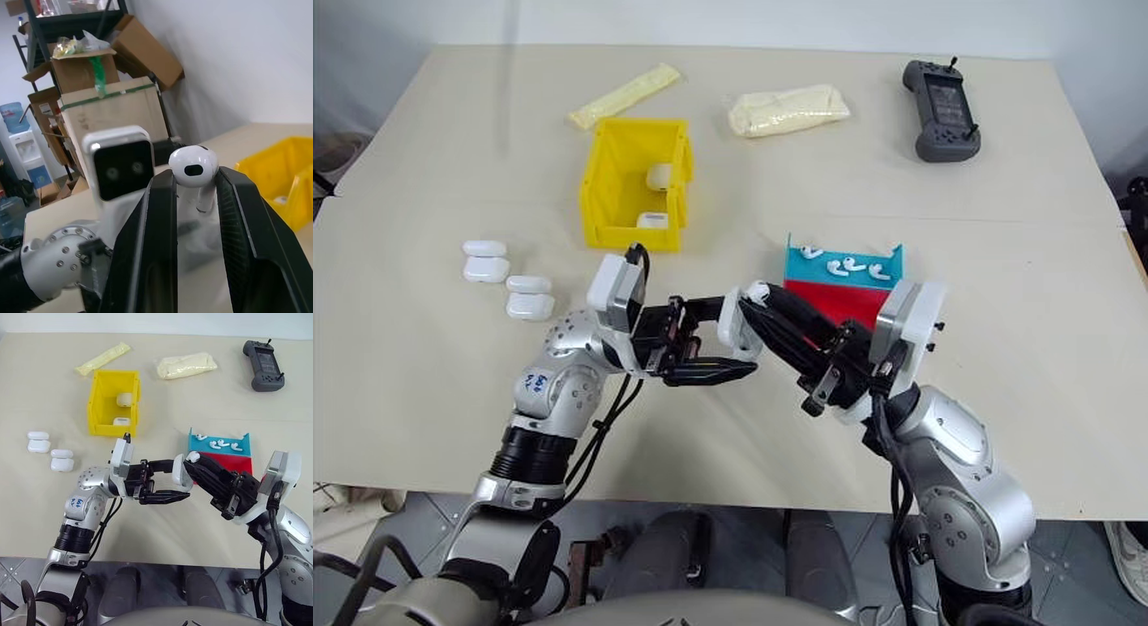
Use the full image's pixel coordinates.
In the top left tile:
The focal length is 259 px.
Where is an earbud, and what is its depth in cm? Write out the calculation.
Location: (192, 167)
Edge pixels: (182, 185), (218, 168)
Size in the image = sqrt((218 - 182)^2 + (185 - 168)^2) = 40 px
True size ≈ 1.5 cm
Depth = focal length * true size / size in the image = 259 * 1.5 / 40 = 9.7 cm
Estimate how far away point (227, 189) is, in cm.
8.0
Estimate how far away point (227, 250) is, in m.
0.07
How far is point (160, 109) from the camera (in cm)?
105.6
